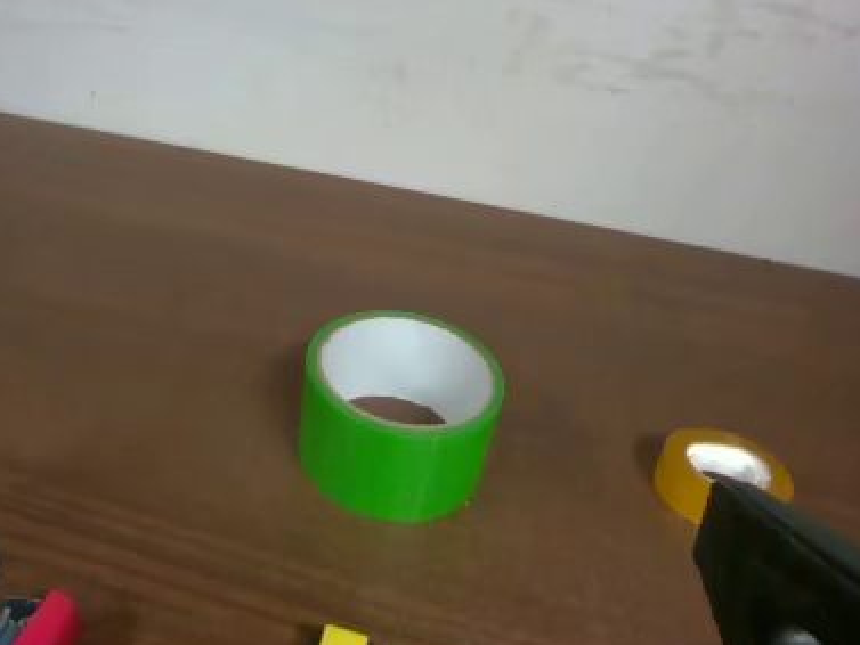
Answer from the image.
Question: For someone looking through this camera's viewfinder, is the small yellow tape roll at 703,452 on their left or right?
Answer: right

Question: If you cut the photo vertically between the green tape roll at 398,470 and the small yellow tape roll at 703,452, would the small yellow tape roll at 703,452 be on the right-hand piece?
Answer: yes

